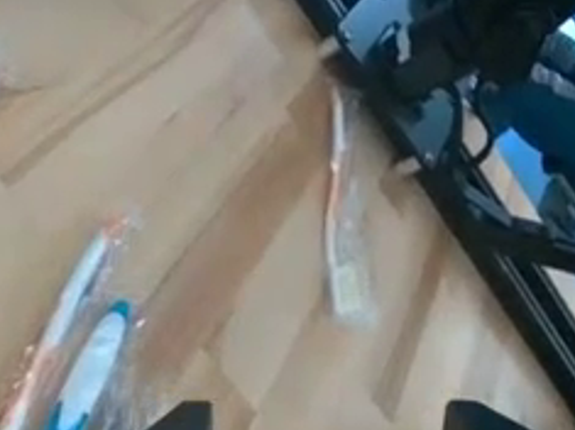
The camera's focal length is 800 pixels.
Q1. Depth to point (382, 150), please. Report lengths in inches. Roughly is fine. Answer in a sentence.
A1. The camera is separated from point (382, 150) by 23in.

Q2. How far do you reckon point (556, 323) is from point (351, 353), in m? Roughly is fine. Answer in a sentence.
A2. The actual distance between point (556, 323) and point (351, 353) is close to 0.31m.

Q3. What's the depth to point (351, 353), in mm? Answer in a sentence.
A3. The z-distance from the camera to point (351, 353) is 462mm.

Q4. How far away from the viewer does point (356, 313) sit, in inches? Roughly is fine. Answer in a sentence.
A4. The range from the camera to point (356, 313) is 19in.

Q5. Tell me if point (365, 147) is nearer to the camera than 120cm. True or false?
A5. True

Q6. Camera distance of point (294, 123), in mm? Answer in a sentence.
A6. Point (294, 123) lies at roughly 516mm from the camera.

